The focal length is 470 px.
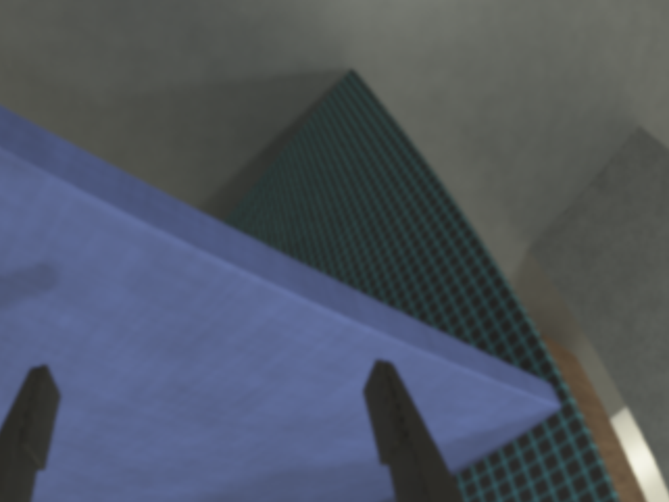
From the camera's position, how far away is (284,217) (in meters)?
0.97

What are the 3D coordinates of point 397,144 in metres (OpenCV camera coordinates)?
(0.109, -0.173, 0.778)

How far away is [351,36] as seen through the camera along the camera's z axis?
0.95 m

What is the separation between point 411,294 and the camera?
0.63 metres

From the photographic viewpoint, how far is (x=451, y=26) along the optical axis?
99.1 cm

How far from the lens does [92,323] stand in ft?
0.66

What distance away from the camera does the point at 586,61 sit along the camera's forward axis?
3.760 feet

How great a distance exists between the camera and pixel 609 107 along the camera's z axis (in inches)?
50.15

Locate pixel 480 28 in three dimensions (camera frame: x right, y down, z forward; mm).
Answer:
(375, -501, 1011)

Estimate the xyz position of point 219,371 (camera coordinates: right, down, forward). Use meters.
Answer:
(-0.059, 0.066, 0.244)

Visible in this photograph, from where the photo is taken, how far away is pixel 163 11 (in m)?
0.81

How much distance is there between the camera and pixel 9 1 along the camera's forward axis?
0.69m
